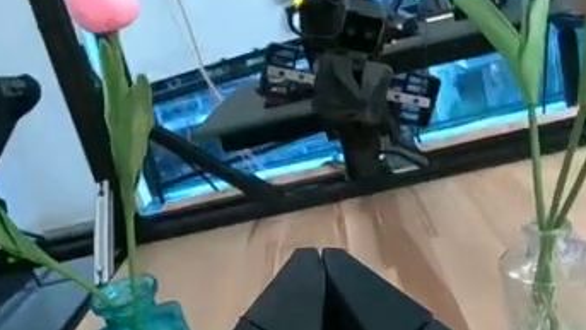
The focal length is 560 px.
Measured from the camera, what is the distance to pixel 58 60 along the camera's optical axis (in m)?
0.742

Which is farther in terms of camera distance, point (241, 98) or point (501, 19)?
point (241, 98)

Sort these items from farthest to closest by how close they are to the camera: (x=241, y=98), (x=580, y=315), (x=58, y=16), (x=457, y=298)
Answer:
(x=241, y=98)
(x=58, y=16)
(x=457, y=298)
(x=580, y=315)

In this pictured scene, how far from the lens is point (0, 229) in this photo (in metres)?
0.291

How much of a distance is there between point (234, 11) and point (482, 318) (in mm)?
3077

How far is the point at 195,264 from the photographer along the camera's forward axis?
70.9cm

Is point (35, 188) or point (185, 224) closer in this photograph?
point (185, 224)

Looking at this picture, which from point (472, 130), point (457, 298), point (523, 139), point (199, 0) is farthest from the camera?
point (199, 0)

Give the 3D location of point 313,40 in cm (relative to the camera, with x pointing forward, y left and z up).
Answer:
(61.3, -2.2, 13.6)

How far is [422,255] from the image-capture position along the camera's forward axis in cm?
58.2

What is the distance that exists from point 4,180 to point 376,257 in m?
3.753

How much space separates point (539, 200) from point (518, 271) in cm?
4.7

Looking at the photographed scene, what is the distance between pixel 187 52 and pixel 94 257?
108.12 inches

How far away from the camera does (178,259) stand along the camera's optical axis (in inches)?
29.01

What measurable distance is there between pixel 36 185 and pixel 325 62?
3752mm

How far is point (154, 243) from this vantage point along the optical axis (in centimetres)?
81.9

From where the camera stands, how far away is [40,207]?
388.3cm

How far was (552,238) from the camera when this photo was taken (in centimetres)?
34.7

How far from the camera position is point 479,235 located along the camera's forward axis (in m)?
0.594

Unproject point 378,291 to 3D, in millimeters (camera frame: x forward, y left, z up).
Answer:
(85, -13, -19)

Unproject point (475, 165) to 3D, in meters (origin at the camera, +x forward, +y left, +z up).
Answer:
(0.778, -0.252, 0.000)

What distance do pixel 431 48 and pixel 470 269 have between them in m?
0.676
